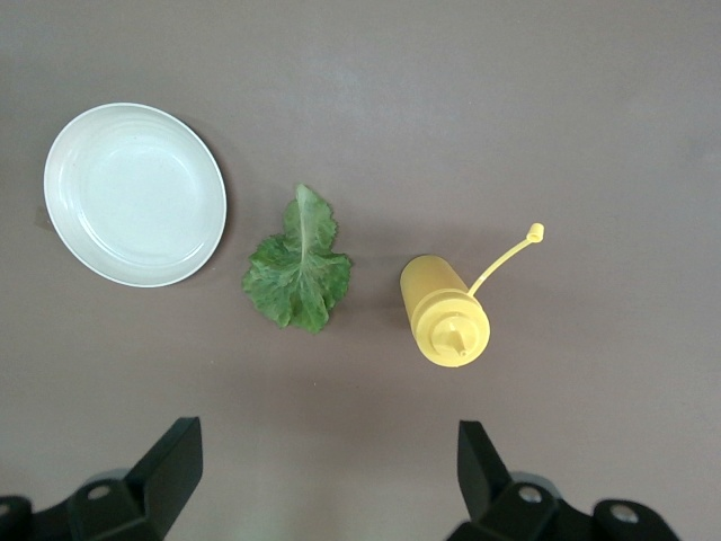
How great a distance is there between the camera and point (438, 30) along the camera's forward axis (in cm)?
44.8

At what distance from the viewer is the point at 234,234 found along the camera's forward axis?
0.506 metres

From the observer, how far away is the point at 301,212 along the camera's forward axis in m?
0.479

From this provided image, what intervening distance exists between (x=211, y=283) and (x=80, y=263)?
15.7 cm

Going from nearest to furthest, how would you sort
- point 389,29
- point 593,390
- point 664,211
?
point 389,29 → point 664,211 → point 593,390

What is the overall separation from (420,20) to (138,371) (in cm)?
52.8

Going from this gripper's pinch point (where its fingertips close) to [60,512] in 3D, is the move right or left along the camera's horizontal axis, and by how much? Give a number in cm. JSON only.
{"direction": "left", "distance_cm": 6.2}

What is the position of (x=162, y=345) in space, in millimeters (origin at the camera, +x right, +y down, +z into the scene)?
(-250, 91, 541)

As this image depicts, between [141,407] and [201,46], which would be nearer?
[201,46]

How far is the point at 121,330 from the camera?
537 mm

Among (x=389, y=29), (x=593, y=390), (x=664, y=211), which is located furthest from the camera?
(x=593, y=390)

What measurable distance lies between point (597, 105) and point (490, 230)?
17.3 centimetres

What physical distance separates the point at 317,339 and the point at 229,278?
0.423ft

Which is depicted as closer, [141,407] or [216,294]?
[216,294]

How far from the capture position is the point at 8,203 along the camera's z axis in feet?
1.635

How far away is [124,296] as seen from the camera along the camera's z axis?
52.5cm

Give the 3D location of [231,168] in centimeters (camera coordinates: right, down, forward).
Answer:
(-14.7, -11.6, 48.6)

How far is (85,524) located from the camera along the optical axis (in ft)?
0.313

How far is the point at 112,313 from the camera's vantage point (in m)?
0.531

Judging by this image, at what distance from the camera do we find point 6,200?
498mm

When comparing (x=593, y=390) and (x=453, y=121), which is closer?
(x=453, y=121)

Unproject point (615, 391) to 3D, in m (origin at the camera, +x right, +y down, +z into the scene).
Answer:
(0.322, 0.152, 0.551)

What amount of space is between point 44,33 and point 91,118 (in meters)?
0.100

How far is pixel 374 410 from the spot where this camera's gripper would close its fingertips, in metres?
0.415

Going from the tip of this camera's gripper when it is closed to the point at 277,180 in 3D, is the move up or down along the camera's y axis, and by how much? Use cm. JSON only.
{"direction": "up", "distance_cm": 16.2}

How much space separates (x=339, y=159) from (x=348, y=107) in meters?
0.055

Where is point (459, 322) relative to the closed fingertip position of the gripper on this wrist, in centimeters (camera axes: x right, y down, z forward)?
(8.7, -2.0, 18.3)
